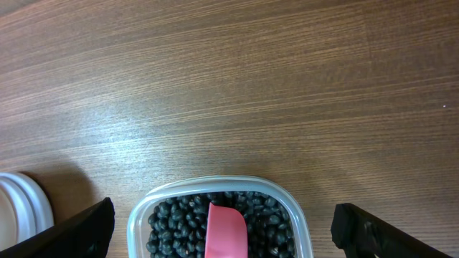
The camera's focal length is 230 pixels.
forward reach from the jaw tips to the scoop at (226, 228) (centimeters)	6
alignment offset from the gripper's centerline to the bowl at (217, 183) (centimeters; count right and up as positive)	[-1, -5]
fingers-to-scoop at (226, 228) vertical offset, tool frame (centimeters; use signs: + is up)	-8
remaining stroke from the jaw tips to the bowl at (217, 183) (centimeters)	9
